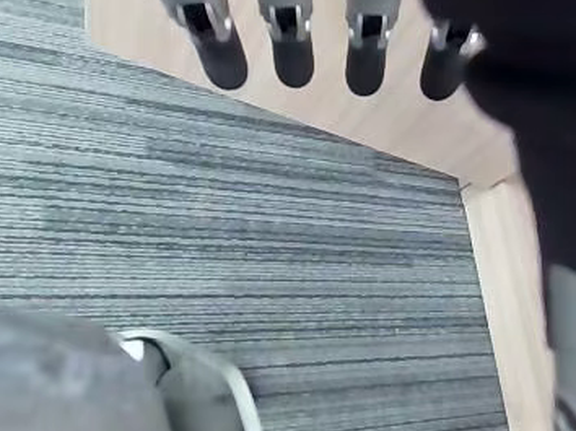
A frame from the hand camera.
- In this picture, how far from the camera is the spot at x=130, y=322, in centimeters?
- 40.8 cm.
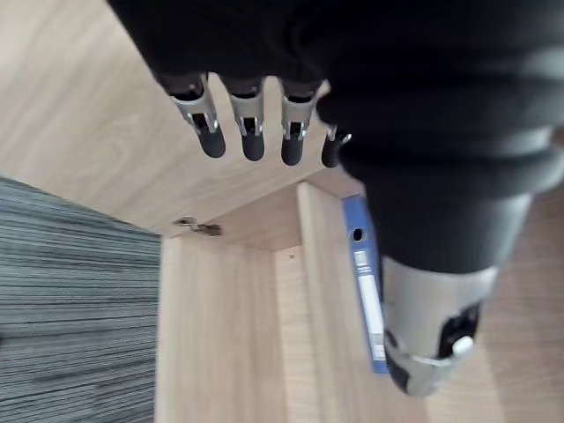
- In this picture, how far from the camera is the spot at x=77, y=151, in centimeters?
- 33.5 cm.
